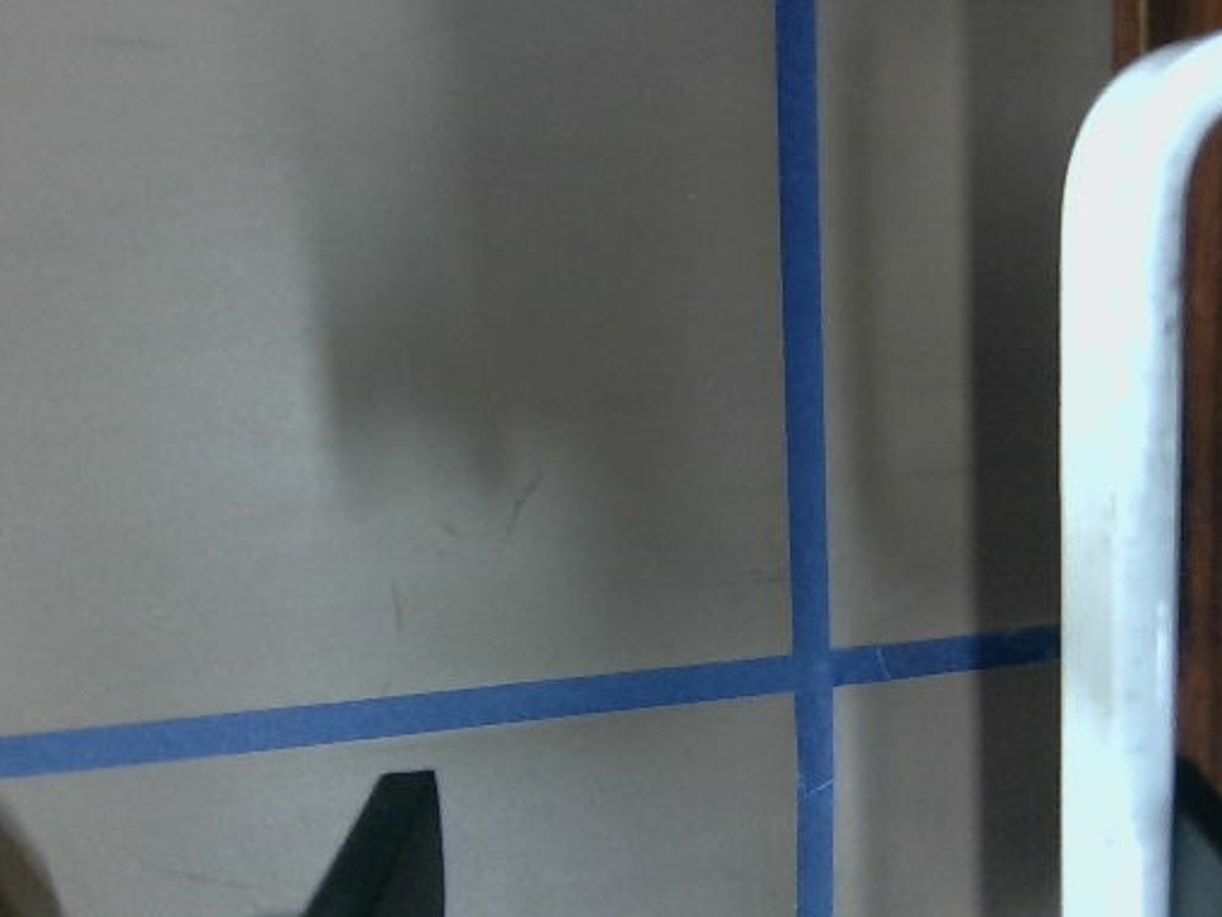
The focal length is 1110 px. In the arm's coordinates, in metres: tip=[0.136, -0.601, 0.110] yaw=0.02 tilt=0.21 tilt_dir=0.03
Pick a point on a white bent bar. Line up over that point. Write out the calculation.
White bent bar: pixel (1146, 123)
Spot straight below the gripper: (642, 578)
Gap right in the image ≈ 0.039 m
Gap up in the image ≈ 0.091 m
Image right, in the arm's axes = (cos(yaw), sin(yaw)) = (cos(0.02), sin(0.02)) = (1.000, 0.020)
Image up, in the arm's axes = (-sin(yaw), cos(yaw)) = (-0.020, 1.000)
Move = gap right × image right + gap up × image up = 0.039 × (1.000, 0.020) + 0.091 × (-0.020, 1.000) = (0.037, 0.092) m
Goal = tip + move = (0.136, -0.601) + (0.037, 0.092) = (0.173, -0.509) m
Distance to move = √(0.037² + 0.092²) = 0.099 m
Lined up before moving (within 0.02 m)? 0.099 ≥ 0.02, so no
